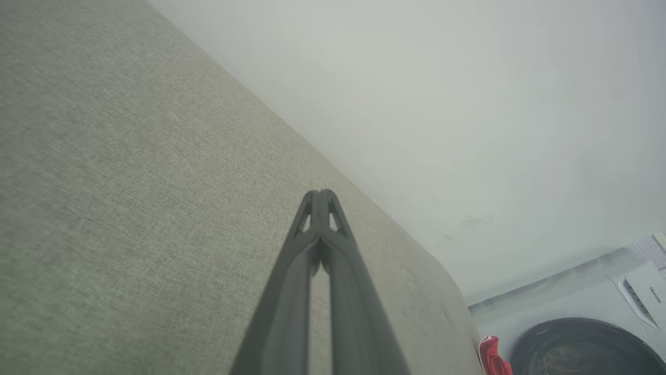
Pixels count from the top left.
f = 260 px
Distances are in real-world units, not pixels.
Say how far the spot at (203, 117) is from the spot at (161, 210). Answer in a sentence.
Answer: The vector from the spot at (203, 117) to the spot at (161, 210) has a length of 12.3cm.
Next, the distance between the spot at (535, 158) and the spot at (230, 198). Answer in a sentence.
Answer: A straight line from the spot at (535, 158) to the spot at (230, 198) would be 80.1cm long.
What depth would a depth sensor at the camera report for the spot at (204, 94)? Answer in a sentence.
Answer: From the lens, the spot at (204, 94) is about 29.0cm away.
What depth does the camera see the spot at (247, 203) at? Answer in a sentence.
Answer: Measured from the camera, the spot at (247, 203) is 23.8cm away.
